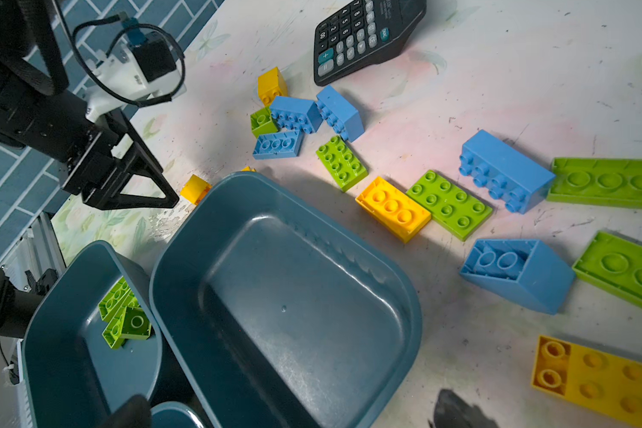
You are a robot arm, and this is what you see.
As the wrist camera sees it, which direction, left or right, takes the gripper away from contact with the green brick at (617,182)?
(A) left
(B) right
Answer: (A)
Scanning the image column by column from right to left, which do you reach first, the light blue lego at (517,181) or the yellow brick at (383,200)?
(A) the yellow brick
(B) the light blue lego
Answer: (B)
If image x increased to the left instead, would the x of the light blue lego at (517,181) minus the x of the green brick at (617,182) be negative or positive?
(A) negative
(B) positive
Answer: (B)
